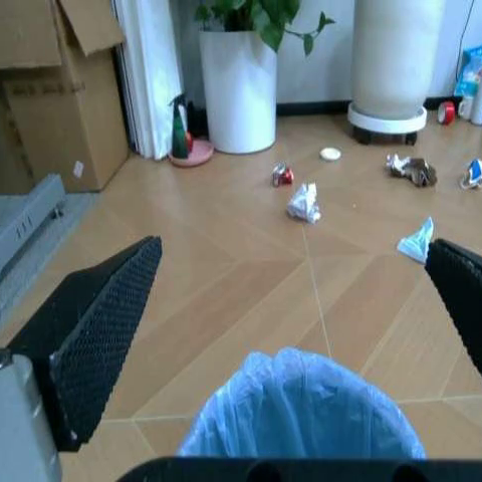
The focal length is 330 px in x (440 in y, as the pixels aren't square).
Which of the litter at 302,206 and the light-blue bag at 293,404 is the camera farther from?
The litter
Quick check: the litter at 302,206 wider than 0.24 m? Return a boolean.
False
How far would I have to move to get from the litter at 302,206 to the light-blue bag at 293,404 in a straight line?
About 77.1 cm
